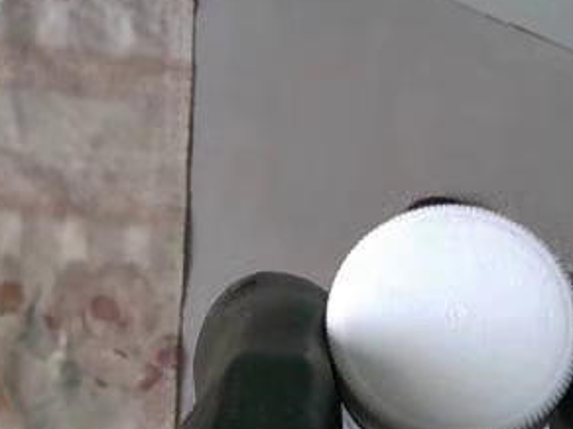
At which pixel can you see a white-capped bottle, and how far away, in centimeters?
(449, 329), 7.8 centimeters

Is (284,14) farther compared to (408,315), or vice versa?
(284,14)

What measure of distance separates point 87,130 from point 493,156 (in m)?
0.320

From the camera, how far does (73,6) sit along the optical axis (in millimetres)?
656

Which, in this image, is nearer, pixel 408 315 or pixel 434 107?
pixel 408 315

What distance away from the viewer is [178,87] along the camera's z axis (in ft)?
2.126

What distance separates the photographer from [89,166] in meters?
0.652

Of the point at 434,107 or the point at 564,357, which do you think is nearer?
the point at 564,357

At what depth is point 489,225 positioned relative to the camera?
0.082m

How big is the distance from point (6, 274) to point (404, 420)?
2.039ft

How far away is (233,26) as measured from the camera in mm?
647

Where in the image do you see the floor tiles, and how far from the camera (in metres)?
[343, 69], 0.638 metres

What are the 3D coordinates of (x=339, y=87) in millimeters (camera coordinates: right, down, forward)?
(43, -99, 638)

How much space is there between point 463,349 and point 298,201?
0.562 m

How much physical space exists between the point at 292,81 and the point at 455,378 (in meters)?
0.578

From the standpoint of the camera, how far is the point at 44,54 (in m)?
0.657

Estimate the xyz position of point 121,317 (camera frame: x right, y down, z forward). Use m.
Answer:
(-0.130, 0.083, 0.646)

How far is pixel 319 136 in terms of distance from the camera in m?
0.638

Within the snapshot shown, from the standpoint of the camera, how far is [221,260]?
64.2 cm
